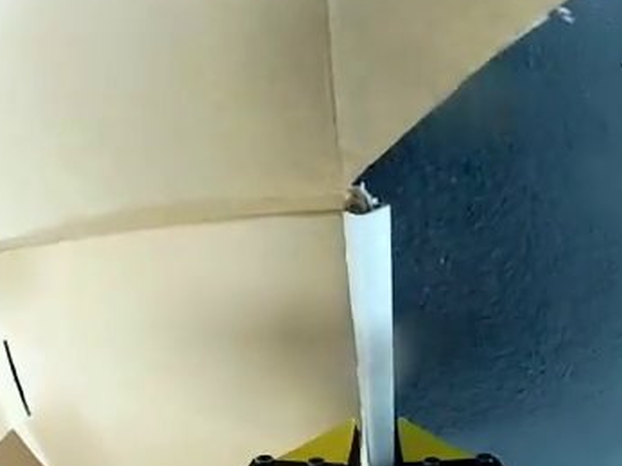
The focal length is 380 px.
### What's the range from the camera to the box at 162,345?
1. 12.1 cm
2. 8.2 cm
1.

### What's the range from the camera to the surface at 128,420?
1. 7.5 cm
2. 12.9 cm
2.

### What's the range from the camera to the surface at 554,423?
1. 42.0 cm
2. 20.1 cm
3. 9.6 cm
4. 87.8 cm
3.

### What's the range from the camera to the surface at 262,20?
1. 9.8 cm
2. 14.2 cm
1.

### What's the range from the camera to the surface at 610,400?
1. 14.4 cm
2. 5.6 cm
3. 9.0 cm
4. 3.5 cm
3.

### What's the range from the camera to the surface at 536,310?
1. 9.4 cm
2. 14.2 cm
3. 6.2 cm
1.

